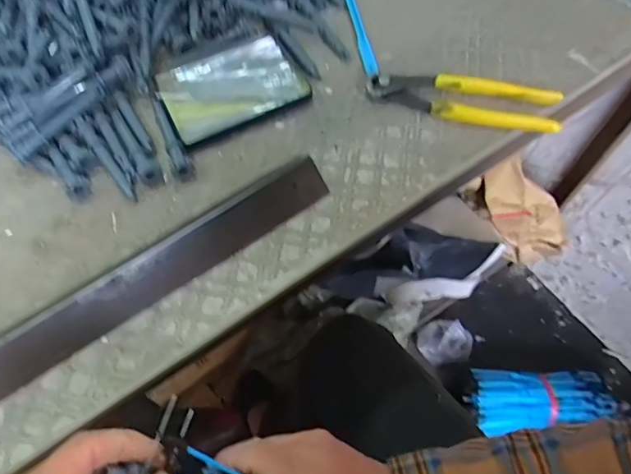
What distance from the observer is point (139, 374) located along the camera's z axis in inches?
13.31

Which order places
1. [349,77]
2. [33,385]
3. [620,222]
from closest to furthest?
[33,385]
[349,77]
[620,222]

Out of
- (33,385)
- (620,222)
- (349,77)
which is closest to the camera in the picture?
(33,385)

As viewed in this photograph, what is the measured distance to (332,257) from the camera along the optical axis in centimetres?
38.1

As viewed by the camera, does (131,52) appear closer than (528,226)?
Yes

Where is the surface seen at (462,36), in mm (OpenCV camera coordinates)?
(142, -194, 482)

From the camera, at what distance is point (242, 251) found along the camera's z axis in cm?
38.1

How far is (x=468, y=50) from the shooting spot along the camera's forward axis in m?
0.476

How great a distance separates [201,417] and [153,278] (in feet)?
2.485

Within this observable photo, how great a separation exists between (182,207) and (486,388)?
2.527 ft

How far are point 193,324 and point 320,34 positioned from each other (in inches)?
12.07

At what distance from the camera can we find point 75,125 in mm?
422

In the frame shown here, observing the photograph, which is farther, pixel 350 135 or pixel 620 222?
pixel 620 222

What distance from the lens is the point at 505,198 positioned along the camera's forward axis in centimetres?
93.2

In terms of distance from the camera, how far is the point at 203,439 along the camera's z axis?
3.315ft

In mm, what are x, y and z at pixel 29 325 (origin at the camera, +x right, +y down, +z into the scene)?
(-202, 63, 334)

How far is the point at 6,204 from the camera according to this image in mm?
405

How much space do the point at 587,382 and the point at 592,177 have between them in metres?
0.397

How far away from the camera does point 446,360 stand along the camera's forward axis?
3.442 feet

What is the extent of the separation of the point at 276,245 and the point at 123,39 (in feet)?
0.809

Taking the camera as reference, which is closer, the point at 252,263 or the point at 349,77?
the point at 252,263

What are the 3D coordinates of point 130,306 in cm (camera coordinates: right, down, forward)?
(-13.8, 5.2, 35.4)

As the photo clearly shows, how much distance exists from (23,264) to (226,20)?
292mm
